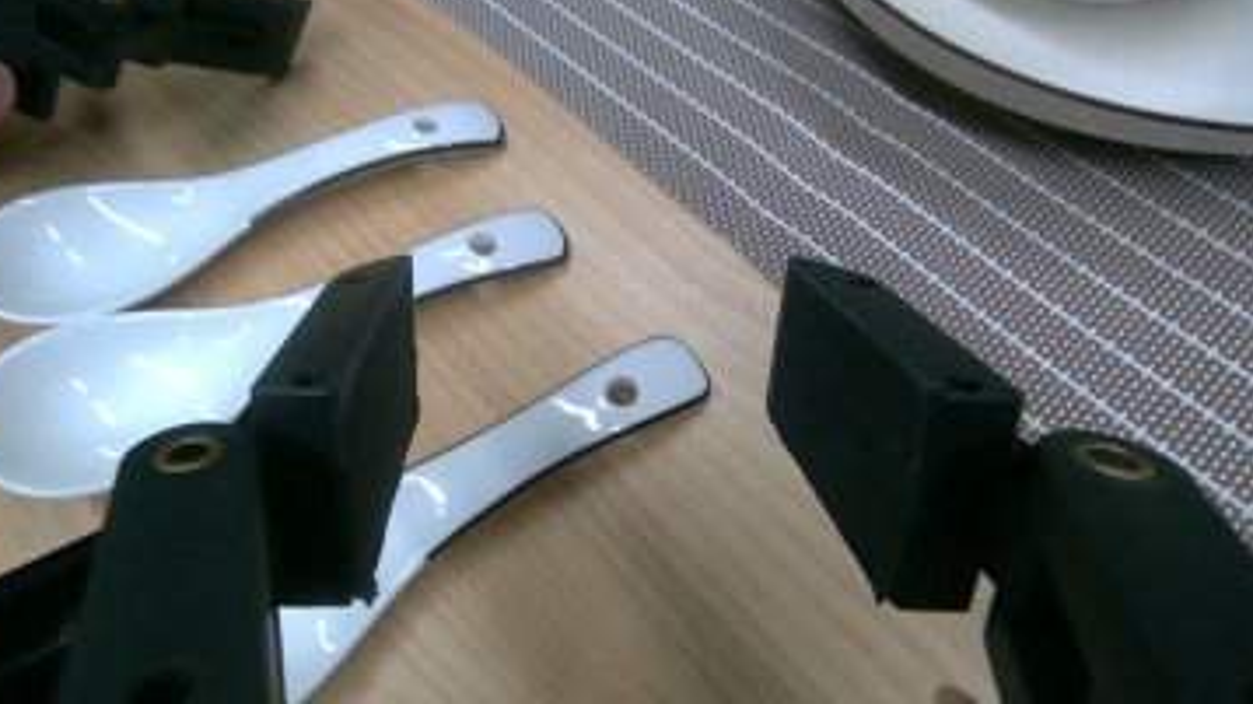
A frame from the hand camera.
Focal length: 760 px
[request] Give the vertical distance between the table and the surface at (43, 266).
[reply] 1.8cm
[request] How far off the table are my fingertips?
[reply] 5.8cm
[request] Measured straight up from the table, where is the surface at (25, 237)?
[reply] 2.1cm
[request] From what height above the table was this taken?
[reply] 16.0cm
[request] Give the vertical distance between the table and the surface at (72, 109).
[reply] 0.0cm
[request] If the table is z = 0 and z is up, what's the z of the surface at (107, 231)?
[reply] 1.6cm
